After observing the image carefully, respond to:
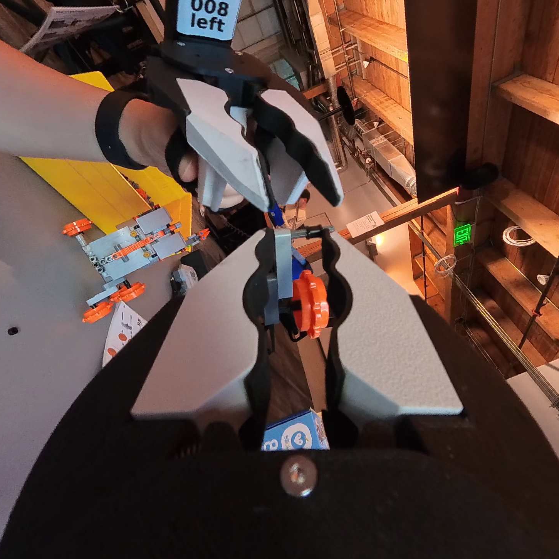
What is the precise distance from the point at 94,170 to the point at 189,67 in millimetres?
360

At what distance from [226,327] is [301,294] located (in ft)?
0.279

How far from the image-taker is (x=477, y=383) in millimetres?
67

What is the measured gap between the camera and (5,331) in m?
0.351

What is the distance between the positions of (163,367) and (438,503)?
0.196ft

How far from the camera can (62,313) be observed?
1.389ft

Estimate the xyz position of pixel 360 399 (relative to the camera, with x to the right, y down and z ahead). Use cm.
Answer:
(1.9, 2.6, 7.0)

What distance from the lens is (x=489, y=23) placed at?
92.99 inches

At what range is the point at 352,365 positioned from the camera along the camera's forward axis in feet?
0.240

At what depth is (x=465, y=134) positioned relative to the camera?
3.103 meters

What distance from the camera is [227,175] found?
0.469 feet

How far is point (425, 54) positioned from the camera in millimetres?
2611

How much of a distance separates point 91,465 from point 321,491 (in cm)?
4.1

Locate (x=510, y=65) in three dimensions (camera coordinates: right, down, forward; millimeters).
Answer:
(2200, -2035, 2627)

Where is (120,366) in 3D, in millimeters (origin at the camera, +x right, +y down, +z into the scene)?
(-36, 20, 78)

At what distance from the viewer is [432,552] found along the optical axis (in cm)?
4.3

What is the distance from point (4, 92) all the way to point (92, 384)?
0.318 metres
